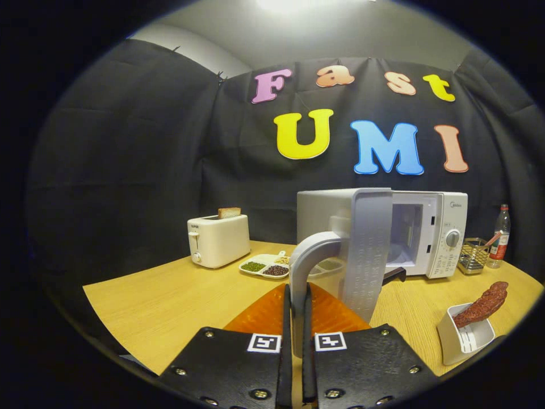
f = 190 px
Where along the depth axis is the microwave at (434, 226), counting from the camera, in m?
=> I'd say 0.270 m.
Which of the desk at (166, 301) and the point at (178, 289) is at the front, depth-wise?
=> The desk at (166, 301), I think.
What's the camera's distance to the point at (267, 332), in m?
=> Somewhere near 0.071 m.
